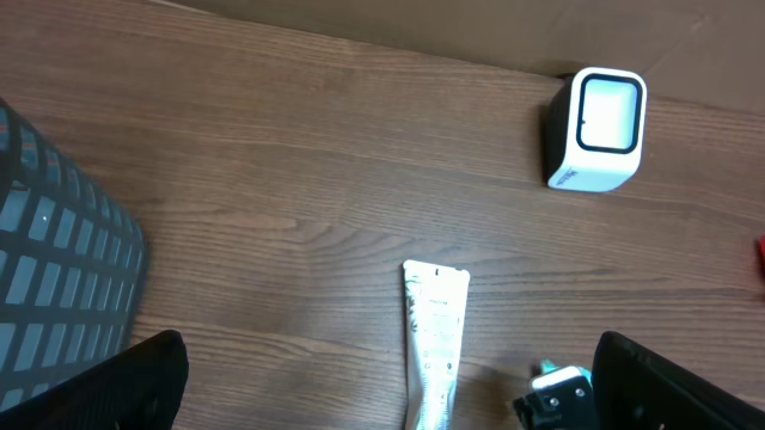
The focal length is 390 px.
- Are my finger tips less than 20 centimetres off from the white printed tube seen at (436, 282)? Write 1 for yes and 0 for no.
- 0
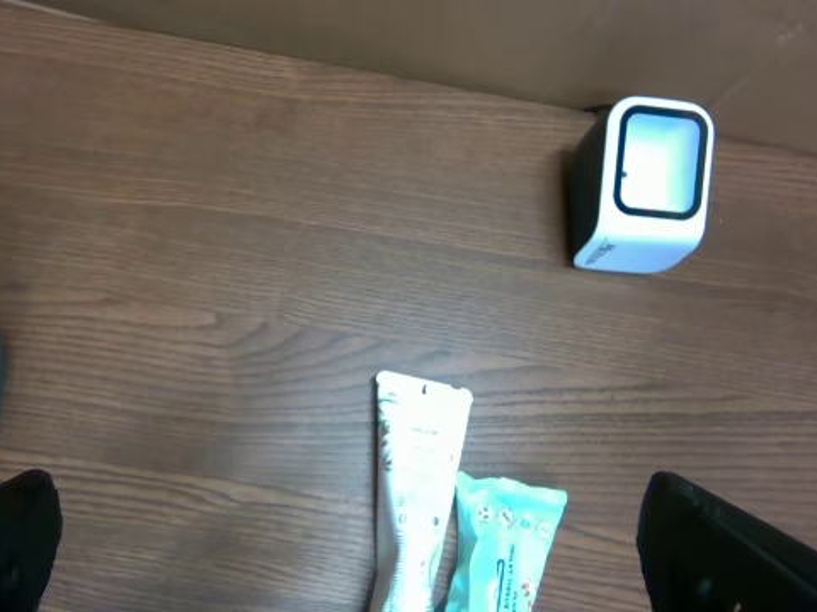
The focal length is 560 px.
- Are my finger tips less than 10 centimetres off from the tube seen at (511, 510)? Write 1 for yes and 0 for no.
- 0
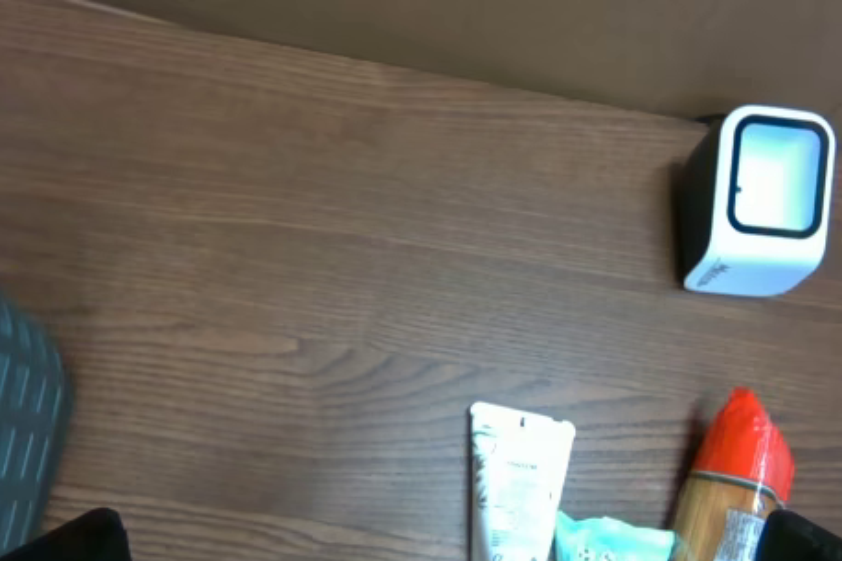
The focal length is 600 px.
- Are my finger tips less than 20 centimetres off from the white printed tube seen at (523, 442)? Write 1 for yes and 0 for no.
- 0
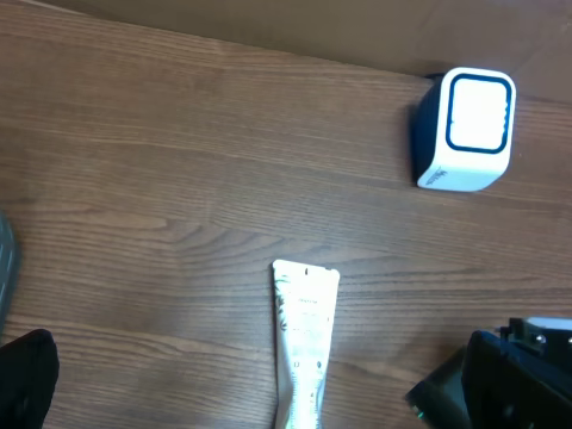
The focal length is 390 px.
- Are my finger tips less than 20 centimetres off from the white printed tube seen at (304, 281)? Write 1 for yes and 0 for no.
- 0
